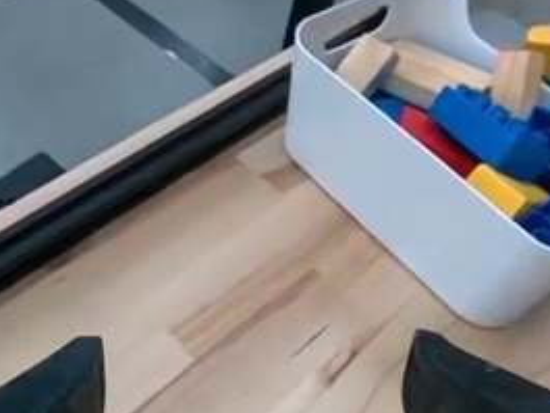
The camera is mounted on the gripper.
Which is further into the scene, the spot at (x=333, y=142) or the spot at (x=69, y=405)?
(A) the spot at (x=69, y=405)
(B) the spot at (x=333, y=142)
=> (B)
Report the depth value at the white tray seen at (x=411, y=204).
(A) 22.9 cm
(B) 94.2 cm
(C) 36.6 cm
(D) 58.8 cm
=> (C)
What is the distance between the spot at (x=380, y=7) and the white tray seen at (x=411, y=204), measured point to point?
(A) 22.8 cm
(B) 8.6 cm
(C) 14.0 cm
=> (C)
